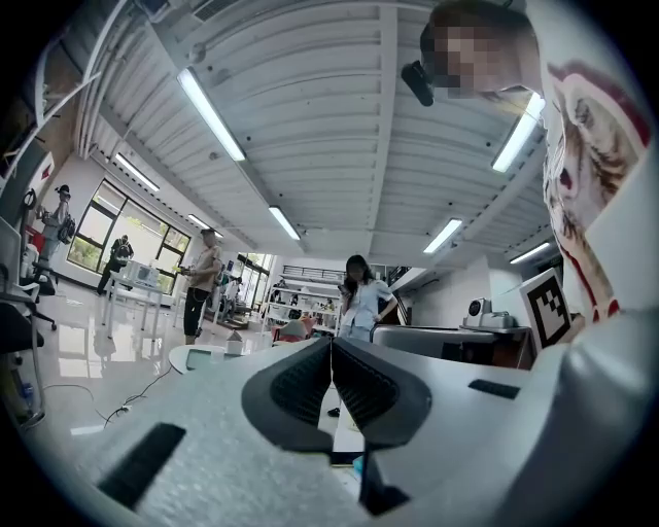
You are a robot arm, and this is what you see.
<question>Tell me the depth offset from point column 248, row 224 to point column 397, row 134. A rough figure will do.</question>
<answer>about -254cm</answer>
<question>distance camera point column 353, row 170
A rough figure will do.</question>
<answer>about 202cm</answer>
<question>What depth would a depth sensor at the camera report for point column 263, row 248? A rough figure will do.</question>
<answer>about 527cm</answer>
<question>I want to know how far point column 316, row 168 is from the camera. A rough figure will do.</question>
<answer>about 206cm</answer>
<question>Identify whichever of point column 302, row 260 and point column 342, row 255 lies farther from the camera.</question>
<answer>point column 302, row 260</answer>
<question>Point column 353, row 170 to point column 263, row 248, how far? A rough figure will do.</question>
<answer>about 431cm</answer>
